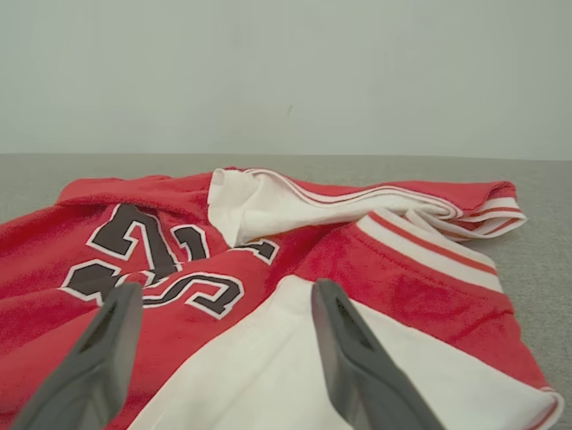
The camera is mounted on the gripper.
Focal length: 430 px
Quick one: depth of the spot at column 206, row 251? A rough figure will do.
approx. 248 millimetres
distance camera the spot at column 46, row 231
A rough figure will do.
approx. 271 millimetres
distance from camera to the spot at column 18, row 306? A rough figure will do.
approx. 215 millimetres
